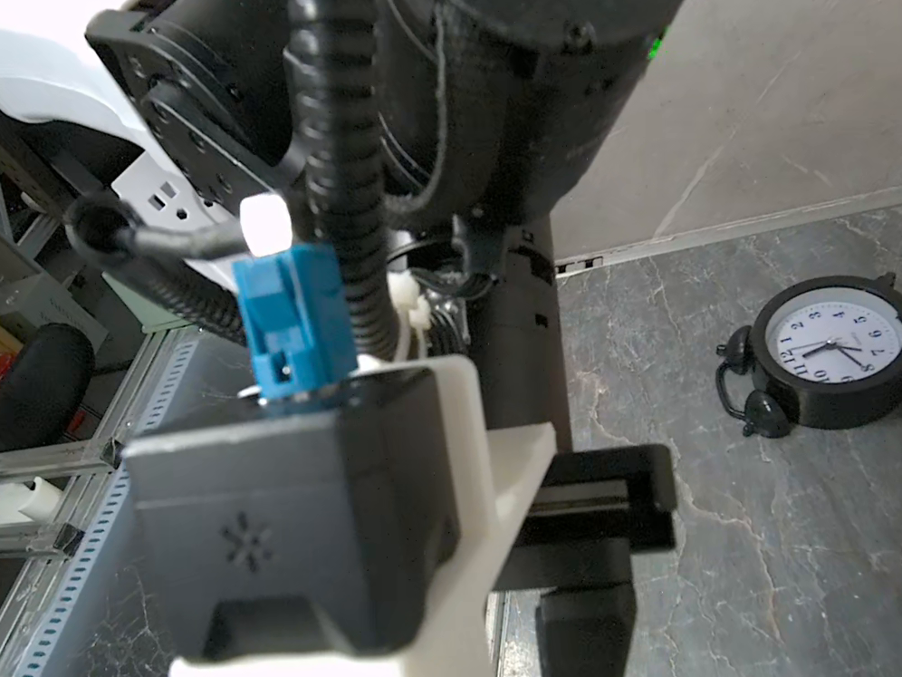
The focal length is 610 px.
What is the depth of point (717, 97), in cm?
55.7
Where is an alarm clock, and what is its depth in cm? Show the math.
Pixel: (830, 354)
Edges: (783, 290), (857, 427)
Span in the image = √((857 − 783)² + (427 − 290)²) = 156 px
True span ≈ 10.9 cm
Distance = focal length × true span / span in the image = 610 × 10.9 / 156 = 42.6 cm
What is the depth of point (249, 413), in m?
0.069
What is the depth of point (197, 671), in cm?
6.9
